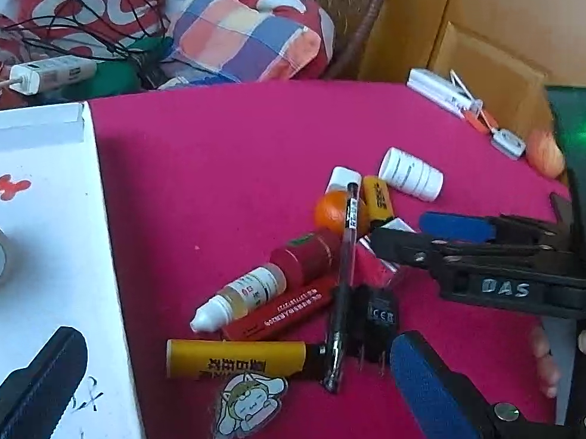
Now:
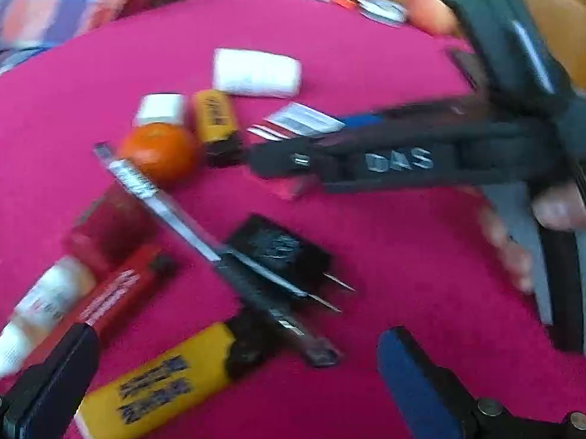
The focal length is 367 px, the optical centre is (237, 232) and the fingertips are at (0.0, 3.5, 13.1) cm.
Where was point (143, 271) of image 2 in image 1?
[324, 294]
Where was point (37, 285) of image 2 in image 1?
[249, 274]
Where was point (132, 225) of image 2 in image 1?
[324, 260]
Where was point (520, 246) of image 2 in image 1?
[555, 361]
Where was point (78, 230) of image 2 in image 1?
[288, 248]
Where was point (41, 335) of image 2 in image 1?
[242, 312]
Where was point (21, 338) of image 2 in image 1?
[226, 308]
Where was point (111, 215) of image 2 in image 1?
[314, 247]
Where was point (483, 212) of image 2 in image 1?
[535, 330]
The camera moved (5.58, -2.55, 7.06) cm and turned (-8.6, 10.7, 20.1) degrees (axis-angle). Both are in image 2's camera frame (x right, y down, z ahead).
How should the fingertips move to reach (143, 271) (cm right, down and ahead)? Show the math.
In image 1: (324, 294)
Lens distortion: small
With the camera's turn undone = (324, 294) rotated by (8.6, -10.7, -20.1) degrees = (261, 218)
Parallax in x = 261 − 143 = 118 px
Pixels from centre = 261 − 237 = 24 px
Depth = (focal length × move right − pixels from centre × move ahead) ÷ parallax = (367 × 5.58 − 24 × 7.06) ÷ 118 = (2047.86 − 169.44) ÷ 118 = 1878.42 ÷ 118 = 15.9 cm
Right of the camera = (x − centre x) × depth ÷ focal length = (143 − 237) × 15.9 ÷ 367 = -4.1 cm
Down from the camera = (y − centre y) × depth ÷ focal length = (271 − 232) × 15.9 ÷ 367 = 1.7 cm
Offset = (right, down, depth) − fingertips = (-4.1, 1.7, 15.9) − (0.0, 3.5, 13.1) = (-4.1, -1.8, 2.8) cm
Between the fingers? no
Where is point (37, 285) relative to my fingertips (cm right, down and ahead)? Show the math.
In image 1: (249, 274)
Lens distortion: too large to triangulate
Depth by eye ≈ 13.7 cm
Right of the camera ≈ -8.4 cm
Down from the camera ≈ 2.2 cm
Offset = (right, down, depth) − fingertips = (-8.4, 2.2, 13.7) − (0.0, 3.5, 13.1) = (-8.4, -1.3, 0.6) cm
Between the fingers? no
